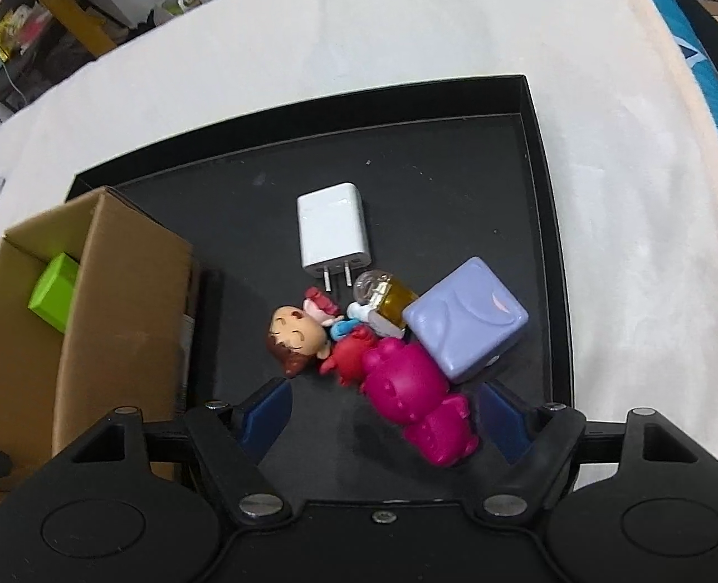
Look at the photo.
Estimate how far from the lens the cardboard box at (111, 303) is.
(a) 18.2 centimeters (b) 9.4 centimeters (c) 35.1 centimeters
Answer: a
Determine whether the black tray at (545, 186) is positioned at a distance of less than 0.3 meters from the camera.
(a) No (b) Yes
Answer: b
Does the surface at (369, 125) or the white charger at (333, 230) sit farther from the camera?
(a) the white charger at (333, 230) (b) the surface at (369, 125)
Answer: b
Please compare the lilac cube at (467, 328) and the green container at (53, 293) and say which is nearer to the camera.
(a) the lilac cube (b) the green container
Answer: a
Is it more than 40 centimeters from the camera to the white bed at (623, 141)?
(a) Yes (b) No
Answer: b
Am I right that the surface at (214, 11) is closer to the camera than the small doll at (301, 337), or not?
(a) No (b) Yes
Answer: a
